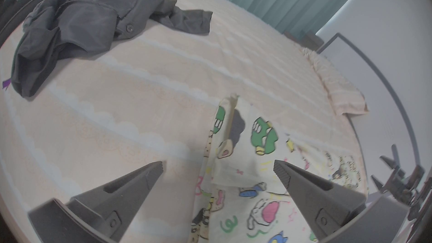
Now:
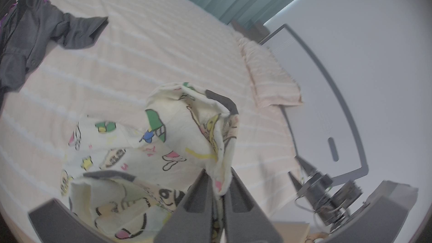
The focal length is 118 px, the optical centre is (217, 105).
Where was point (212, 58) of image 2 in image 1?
[296, 66]
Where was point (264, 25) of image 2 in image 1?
[317, 34]
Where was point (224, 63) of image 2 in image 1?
[304, 71]
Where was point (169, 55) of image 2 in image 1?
[273, 58]
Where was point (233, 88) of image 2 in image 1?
[319, 95]
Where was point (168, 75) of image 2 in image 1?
[283, 77]
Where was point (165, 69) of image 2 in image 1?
[278, 71]
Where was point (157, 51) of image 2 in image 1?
[265, 53]
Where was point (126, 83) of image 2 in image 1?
[260, 78]
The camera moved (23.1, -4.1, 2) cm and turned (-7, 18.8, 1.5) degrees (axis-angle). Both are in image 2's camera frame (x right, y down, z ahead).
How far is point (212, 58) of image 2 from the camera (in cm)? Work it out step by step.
Match in image 1: (296, 66)
Lens distortion: too large to triangulate
Depth ≈ 54.4 cm
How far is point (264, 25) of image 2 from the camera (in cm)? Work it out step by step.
Match in image 1: (317, 34)
Lens distortion: too large to triangulate
Depth ≈ 128.8 cm
